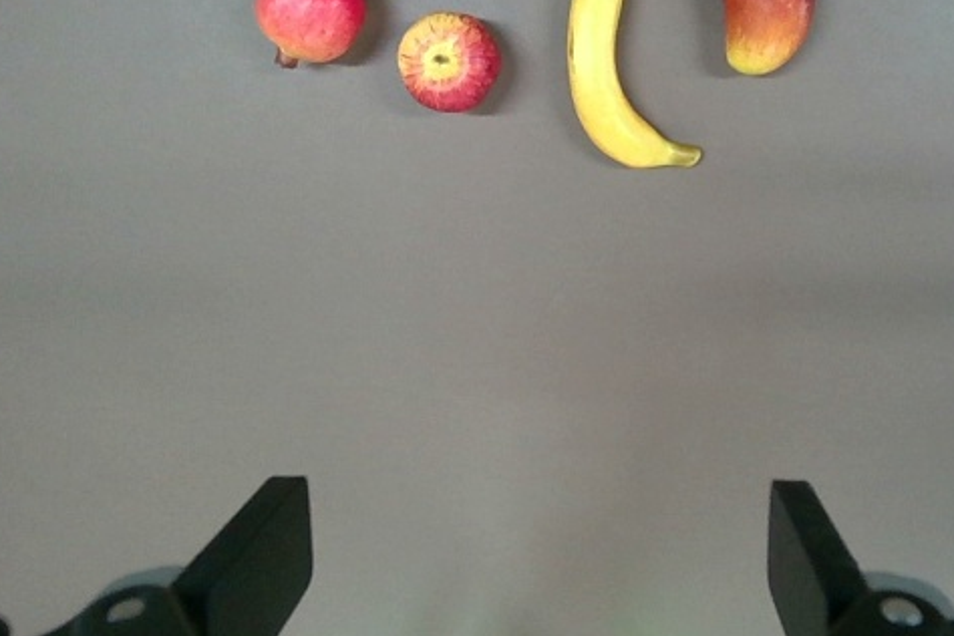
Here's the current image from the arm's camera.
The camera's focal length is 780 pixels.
Question: Which sideways error, left or right from the camera's view, does the apple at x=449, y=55 have when the gripper is the reference?
Answer: Left.

Question: Would nudging the apple leftward in the camera's view give it more room from the banana?
Answer: Yes.

